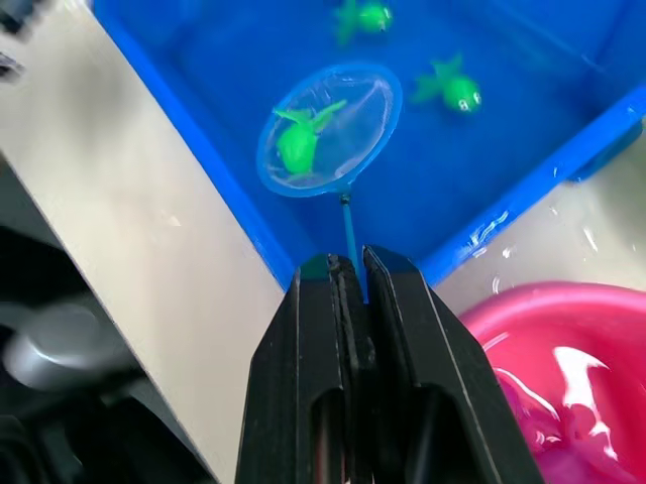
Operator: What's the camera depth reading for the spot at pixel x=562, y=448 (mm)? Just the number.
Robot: 176
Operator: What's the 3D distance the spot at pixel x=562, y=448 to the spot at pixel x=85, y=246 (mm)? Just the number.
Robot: 356
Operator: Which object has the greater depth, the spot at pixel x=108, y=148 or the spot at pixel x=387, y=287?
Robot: spot at pixel x=108, y=148
